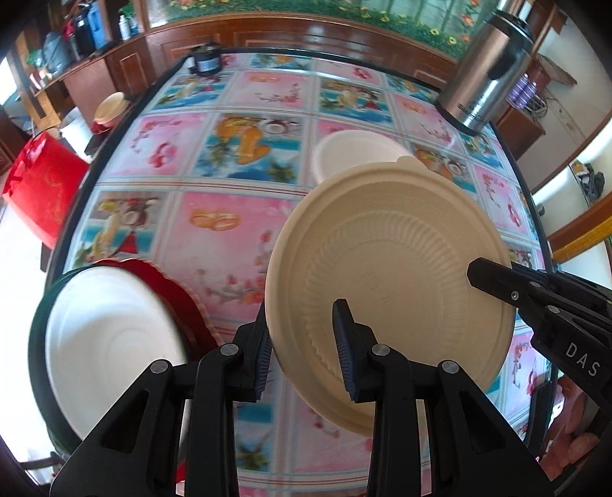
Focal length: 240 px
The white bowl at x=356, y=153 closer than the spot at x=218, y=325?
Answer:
no
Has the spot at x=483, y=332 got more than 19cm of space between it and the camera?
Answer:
no
